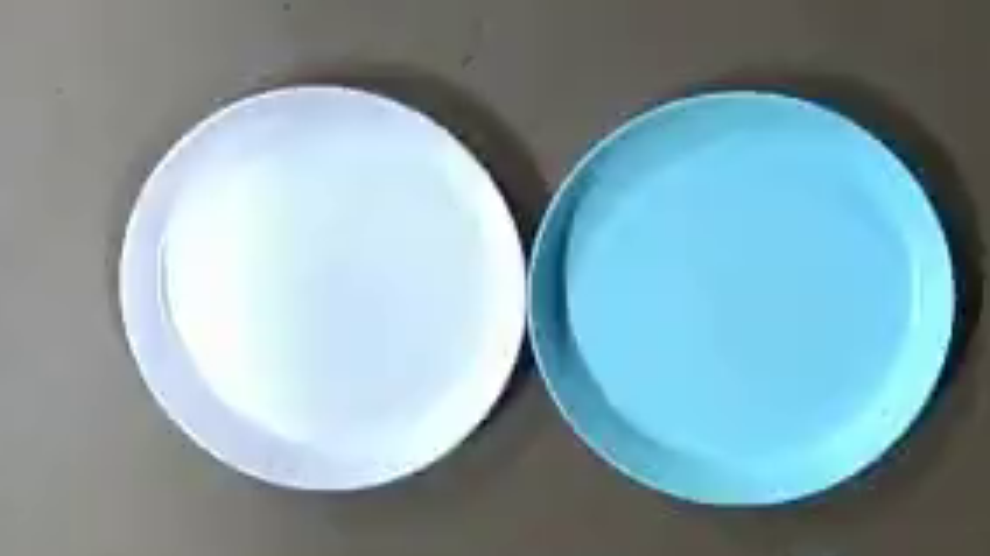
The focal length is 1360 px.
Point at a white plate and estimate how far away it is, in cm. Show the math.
Location: (316, 257)
Endpoints: (120, 288), (522, 288)
Span in pixels = 522 - 120 = 402 px
Actual span ≈ 18.3 cm
Distance from the camera = focal length × actual span / span in pixels = 1360 × 18.3 / 402 = 61.9 cm
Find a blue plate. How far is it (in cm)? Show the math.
Location: (746, 291)
Endpoints: (593, 151), (888, 445)
Span in pixels = √((888 - 593)² + (445 - 151)²) = 416 px
Actual span ≈ 18.2 cm
Distance from the camera = focal length × actual span / span in pixels = 1360 × 18.2 / 416 = 59.5 cm
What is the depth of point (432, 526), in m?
0.63
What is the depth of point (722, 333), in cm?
60.2
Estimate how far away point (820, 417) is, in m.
0.60
